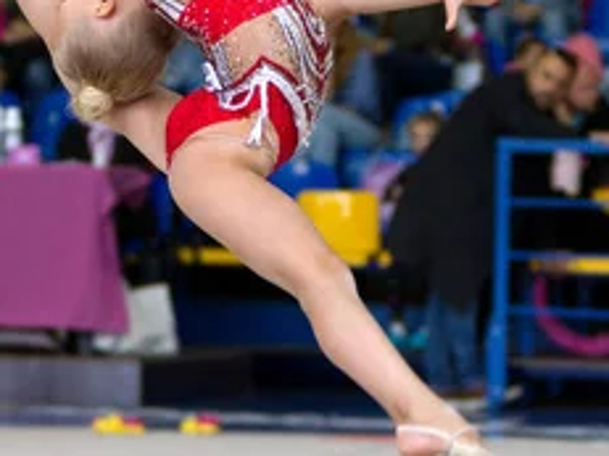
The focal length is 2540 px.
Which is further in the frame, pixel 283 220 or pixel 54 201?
pixel 54 201

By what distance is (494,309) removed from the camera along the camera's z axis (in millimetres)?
10685

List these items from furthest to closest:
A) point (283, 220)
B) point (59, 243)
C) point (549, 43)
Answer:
point (549, 43)
point (59, 243)
point (283, 220)

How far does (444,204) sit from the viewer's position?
35.4 ft

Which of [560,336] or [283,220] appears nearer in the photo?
[283,220]

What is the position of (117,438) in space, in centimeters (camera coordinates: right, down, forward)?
(-68, 77, 929)

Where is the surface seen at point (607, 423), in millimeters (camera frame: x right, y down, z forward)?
(1241, 798, 10383)

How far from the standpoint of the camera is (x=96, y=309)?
10564mm

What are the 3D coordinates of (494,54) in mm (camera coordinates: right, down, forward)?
(991, -908, 13212)

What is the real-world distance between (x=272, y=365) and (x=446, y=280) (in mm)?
1732

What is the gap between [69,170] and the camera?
10506mm

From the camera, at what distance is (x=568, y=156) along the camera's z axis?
1098 cm

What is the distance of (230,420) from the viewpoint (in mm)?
10102

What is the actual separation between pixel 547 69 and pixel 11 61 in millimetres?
3321

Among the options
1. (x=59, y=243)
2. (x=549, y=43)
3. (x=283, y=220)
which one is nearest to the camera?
(x=283, y=220)

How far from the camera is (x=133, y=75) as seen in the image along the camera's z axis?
16.8 feet

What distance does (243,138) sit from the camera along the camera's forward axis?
4910 mm

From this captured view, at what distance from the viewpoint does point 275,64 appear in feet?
16.3

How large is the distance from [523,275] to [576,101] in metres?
0.83

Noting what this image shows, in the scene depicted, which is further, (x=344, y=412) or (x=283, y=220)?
(x=344, y=412)

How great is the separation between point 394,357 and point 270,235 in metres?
0.32

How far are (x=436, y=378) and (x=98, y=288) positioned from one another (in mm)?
1542

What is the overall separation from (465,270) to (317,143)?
1.69 metres
